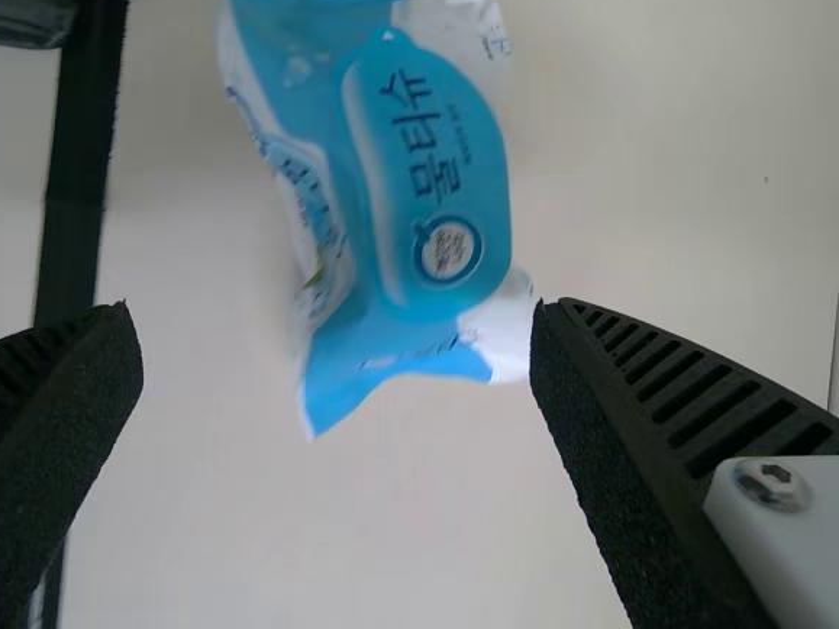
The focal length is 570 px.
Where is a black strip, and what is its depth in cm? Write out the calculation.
Pixel: (90, 60)
Edges: (54, 126), (112, 133)
Apparent size = sqrt((112 - 54)^2 + (133 - 126)^2) = 58 px
Actual size: about 1.8 cm
Depth = focal length * actual size / apparent size = 570 * 1.8 / 58 = 17.7 cm
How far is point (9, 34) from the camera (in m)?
0.18
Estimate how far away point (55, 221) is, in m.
0.19
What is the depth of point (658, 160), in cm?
23.2
